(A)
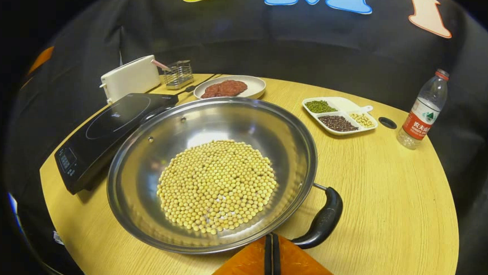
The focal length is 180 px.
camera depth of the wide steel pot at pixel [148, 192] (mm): 226
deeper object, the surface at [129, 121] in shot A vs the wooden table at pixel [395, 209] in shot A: surface at [129, 121] in shot A
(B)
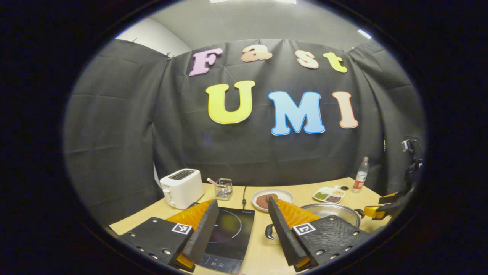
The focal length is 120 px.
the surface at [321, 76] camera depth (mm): 698
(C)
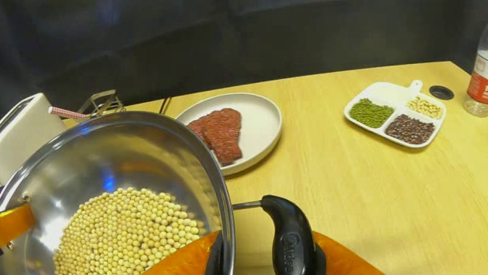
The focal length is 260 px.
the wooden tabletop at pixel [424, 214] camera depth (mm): 235
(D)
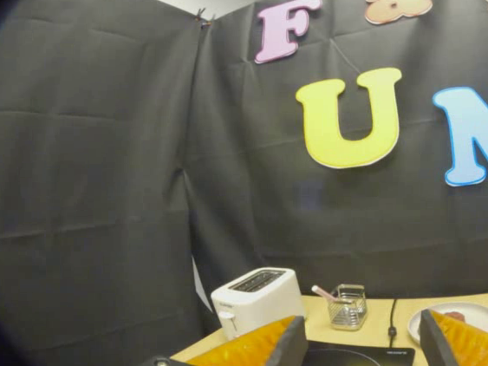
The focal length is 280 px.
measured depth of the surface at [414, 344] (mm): 420
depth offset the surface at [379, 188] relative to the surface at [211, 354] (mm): 608
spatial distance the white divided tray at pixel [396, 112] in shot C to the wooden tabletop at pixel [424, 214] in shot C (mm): 210
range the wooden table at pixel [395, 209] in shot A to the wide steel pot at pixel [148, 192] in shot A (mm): 370
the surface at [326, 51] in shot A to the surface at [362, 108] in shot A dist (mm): 270
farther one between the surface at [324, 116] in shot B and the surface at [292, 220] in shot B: surface at [324, 116] in shot B
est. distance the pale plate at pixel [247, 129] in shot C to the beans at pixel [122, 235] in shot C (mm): 296
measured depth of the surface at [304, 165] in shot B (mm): 732
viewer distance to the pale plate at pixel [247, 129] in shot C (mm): 441
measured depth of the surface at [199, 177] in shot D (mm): 1100
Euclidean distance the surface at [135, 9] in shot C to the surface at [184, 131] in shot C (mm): 502
